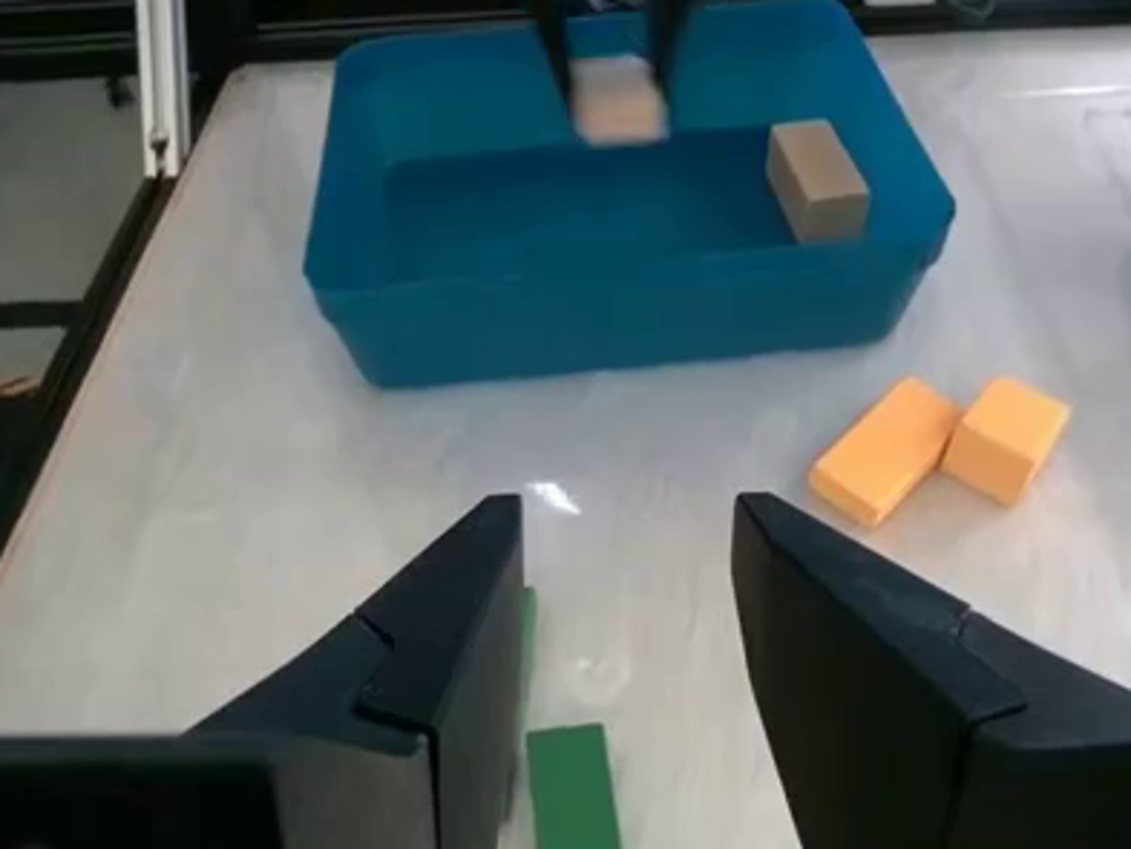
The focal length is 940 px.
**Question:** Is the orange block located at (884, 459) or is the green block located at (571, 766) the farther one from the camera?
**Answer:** The orange block

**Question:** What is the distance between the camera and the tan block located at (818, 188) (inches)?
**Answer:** 16.7 in

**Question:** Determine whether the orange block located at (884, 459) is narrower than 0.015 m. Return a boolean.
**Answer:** False

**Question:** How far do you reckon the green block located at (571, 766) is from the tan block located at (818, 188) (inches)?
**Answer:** 10.8 in

